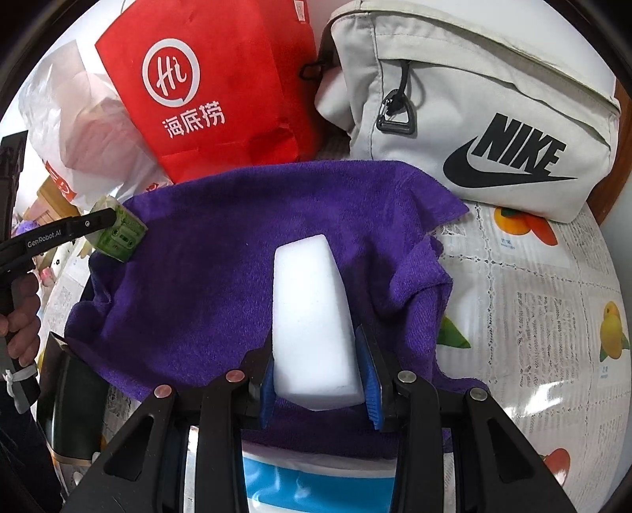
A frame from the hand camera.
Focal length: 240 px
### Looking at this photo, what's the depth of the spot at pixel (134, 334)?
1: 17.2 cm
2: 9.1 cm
1

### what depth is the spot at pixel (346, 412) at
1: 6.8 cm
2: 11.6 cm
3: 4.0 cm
2

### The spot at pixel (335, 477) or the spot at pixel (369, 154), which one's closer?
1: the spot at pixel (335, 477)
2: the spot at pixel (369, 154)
1

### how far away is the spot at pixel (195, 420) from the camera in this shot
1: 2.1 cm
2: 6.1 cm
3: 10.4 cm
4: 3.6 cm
2

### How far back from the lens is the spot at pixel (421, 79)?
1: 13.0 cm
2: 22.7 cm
1

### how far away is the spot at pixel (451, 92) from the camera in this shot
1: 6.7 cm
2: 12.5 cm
2

